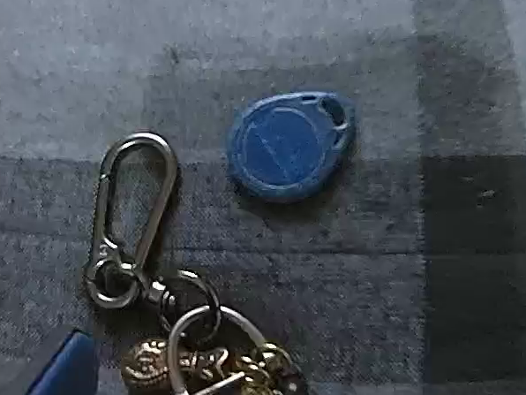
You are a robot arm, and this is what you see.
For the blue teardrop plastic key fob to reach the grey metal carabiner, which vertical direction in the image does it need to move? down
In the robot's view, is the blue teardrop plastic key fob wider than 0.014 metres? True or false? True
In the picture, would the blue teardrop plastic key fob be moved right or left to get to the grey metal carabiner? left
